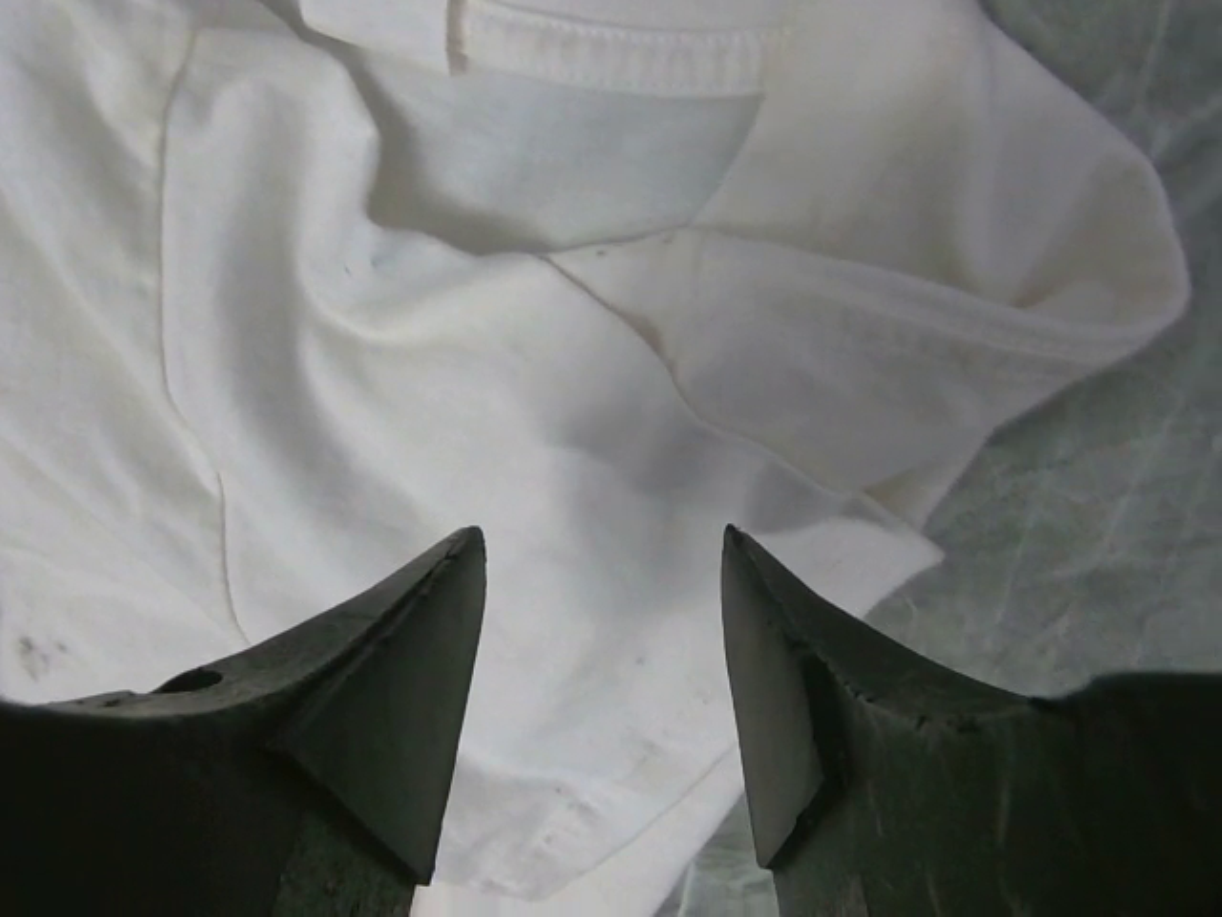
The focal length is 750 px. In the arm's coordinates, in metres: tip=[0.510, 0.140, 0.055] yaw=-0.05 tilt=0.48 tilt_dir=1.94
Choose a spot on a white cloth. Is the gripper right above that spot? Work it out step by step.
White cloth: at (600, 291)
Spot straight below the gripper: (610, 524)
Offset right in the picture ~ -0.007 m
Offset up in the picture ~ 0.044 m
Picture right, in the arm's axes = (cos(yaw), sin(yaw)) = (cos(-0.05), sin(-0.05)) = (0.999, -0.050)
Picture up, in the arm's axes = (-sin(yaw), cos(yaw)) = (0.050, 0.999)
Move = offset right * picture right + offset up * picture up = -0.007 * (0.999, -0.050) + 0.044 * (0.050, 0.999) = (-0.005, 0.044) m
Goal = tip + move = (0.510, 0.140) + (-0.005, 0.044) = (0.505, 0.184) m
Length of the move = sqrt((-0.005)**2 + 0.044**2) = 0.044 m
Lined up (within 0.02 m)? 0.044 >= 0.02, so no
